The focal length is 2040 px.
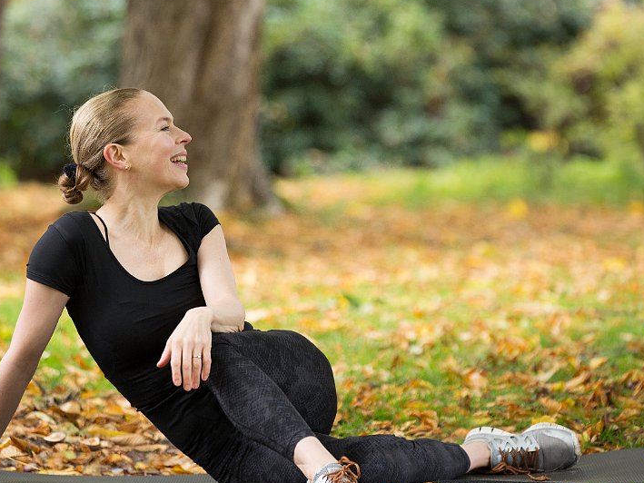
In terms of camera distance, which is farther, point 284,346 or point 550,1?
point 550,1

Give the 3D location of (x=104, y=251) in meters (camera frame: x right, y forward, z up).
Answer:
(-0.71, 6.71, -0.03)

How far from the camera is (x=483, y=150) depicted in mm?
40839

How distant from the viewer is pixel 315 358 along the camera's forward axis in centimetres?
717

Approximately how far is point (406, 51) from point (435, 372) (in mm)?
28508

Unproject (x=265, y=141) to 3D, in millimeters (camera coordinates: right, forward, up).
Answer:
(-1075, 38953, 1916)

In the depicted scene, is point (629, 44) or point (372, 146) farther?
point (372, 146)

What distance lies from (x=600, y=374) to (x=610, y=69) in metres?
20.3

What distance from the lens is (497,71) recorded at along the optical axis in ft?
134

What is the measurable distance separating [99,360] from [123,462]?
177 centimetres

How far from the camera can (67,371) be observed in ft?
35.9

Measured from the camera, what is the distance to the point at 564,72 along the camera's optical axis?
117ft

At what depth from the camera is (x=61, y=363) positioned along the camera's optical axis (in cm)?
1111

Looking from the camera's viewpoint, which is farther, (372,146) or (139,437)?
(372,146)

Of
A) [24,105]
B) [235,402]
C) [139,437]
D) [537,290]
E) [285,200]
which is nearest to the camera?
[235,402]

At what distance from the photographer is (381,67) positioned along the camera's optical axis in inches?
1540

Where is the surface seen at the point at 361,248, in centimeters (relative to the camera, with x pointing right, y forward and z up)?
(40, 2089, -7)

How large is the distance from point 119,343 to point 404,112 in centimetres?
3351

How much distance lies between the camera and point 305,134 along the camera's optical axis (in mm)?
39206

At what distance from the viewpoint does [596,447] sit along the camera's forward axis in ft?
27.8

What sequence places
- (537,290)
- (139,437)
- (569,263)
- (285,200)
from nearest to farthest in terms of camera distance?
(139,437), (537,290), (569,263), (285,200)

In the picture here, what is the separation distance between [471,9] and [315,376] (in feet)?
112

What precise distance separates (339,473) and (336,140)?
109ft
